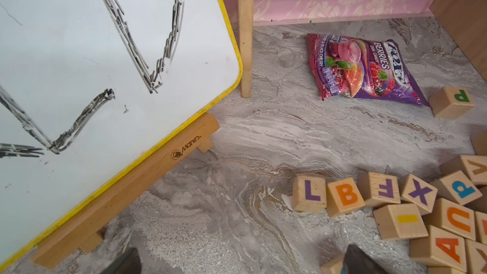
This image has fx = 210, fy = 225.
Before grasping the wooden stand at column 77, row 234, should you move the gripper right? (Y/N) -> N
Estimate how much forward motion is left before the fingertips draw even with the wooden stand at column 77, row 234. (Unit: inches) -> Still 2.5 in.
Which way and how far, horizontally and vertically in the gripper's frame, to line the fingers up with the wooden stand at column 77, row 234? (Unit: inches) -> It's 5.6 in to the left and 2.5 in down in the gripper's frame.
